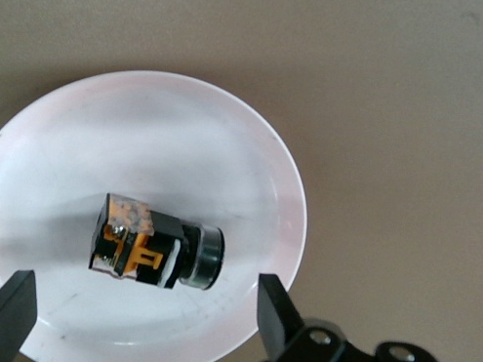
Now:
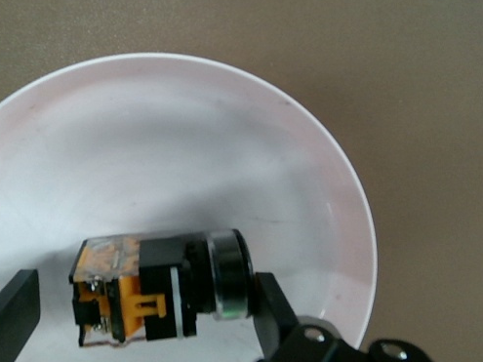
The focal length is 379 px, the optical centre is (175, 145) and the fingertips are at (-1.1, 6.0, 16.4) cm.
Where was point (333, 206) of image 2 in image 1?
[281, 217]
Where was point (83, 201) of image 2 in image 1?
[102, 167]
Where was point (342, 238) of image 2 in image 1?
[281, 239]
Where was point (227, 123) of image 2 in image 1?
[225, 138]
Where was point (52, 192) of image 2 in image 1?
[80, 155]
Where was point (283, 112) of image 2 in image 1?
[269, 144]
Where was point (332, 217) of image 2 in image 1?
[278, 224]
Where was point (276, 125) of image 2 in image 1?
[261, 150]
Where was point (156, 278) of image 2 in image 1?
[163, 241]
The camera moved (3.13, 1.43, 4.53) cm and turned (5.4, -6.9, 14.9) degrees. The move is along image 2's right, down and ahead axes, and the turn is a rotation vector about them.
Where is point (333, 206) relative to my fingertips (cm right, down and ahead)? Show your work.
Match in image 1: (281, 217)
Lens distortion: small
With the camera's turn undone = (281, 217) rotated by (-5.4, 6.9, -14.9) degrees = (355, 220)
Shift in x = 355 - 333 = 22 px
Pixels from centre = 355 - 175 = 180 px
Depth = (focal length · move right - pixels from centre · move ahead) / shift = (379 · 3.13 - 180 · 4.53) / 22 = (1186.27 - 815.4) / 22 = 370.87 / 22 = 16.9 cm
Right of the camera = (x - centre x) · depth / focal length = (333 - 175) · 16.9 / 379 = 7.0 cm
Down from the camera = (y - centre y) · depth / focal length = (206 - 145) · 16.9 / 379 = 2.7 cm
Offset = (right, down, depth) - fingertips = (7.0, 2.7, 16.9) - (-1.1, 6.0, 16.4) = (8.1, -3.3, 0.5) cm
If I closed now, would that point be between the fingertips? no
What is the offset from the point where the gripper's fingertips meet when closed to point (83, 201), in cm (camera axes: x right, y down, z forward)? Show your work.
Match in image 1: (102, 167)
Lens distortion: small
With the camera's turn undone = (102, 167) rotated by (-5.4, 6.9, -14.9) degrees = (160, 214)
Shift in x = 160 - 83 = 77 px
Pixels from centre = 160 - 175 = -15 px
Depth = (focal length · move right - pixels from centre · move ahead) / shift = (379 · 3.13 - (-15) · 4.53) / 77 = (1186.27 - (-67.95)) / 77 = 1254.22 / 77 = 16.3 cm
Right of the camera = (x - centre x) · depth / focal length = (83 - 175) · 16.3 / 379 = -4.0 cm
Down from the camera = (y - centre y) · depth / focal length = (201 - 145) · 16.3 / 379 = 2.4 cm
Offset = (right, down, depth) - fingertips = (-4.0, 2.4, 16.3) - (-1.1, 6.0, 16.4) = (-2.9, -3.6, -0.1) cm
If I closed now, would that point be between the fingertips? no
